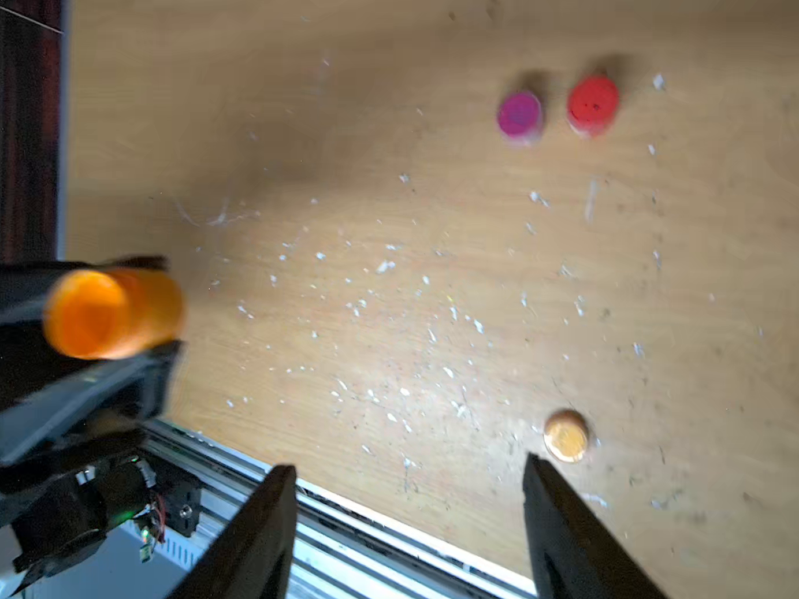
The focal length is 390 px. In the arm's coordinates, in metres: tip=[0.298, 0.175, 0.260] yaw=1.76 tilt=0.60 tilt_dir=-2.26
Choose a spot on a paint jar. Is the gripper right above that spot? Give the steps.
Paint jar: pixel (114, 312)
Spot straight below the gripper: (522, 323)
Error right in the image ~ -0.114 m
Error up in the image ~ 0.033 m
Image right, in the arm's axes = (cos(yaw), sin(yaw)) = (cos(1.76), sin(1.76)) = (-0.188, 0.982)
Image up, in the arm's axes = (-sin(yaw), cos(yaw)) = (-0.982, -0.188)
Move = error right * image right + error up * image up = -0.114 * (-0.188, 0.982) + 0.033 * (-0.982, -0.188) = (-0.011, -0.118) m
Target = tip + move = (0.298, 0.175) + (-0.011, -0.118) = (0.287, 0.057) m
Length of the move = sqrt((-0.011)**2 + (-0.118)**2) = 0.119 m
Lined up (within 0.02 m)? 0.119 >= 0.02, so no
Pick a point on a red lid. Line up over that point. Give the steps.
Red lid: pixel (595, 98)
Spot straight below the gripper: (522, 323)
Error right in the image ~ 0.052 m
Error up in the image ~ 0.153 m
Image right, in the arm's axes = (cos(yaw), sin(yaw)) = (cos(1.76), sin(1.76)) = (-0.188, 0.982)
Image up, in the arm's axes = (-sin(yaw), cos(yaw)) = (-0.982, -0.188)
Move = error right * image right + error up * image up = 0.052 * (-0.188, 0.982) + 0.153 * (-0.982, -0.188) = (-0.160, 0.022) m
Target = tip + move = (0.298, 0.175) + (-0.160, 0.022) = (0.138, 0.197) m
Length of the move = sqrt((-0.160)**2 + 0.022**2) = 0.162 m
Lined up to begin with (within 0.02 m)? 0.162 >= 0.02, so no
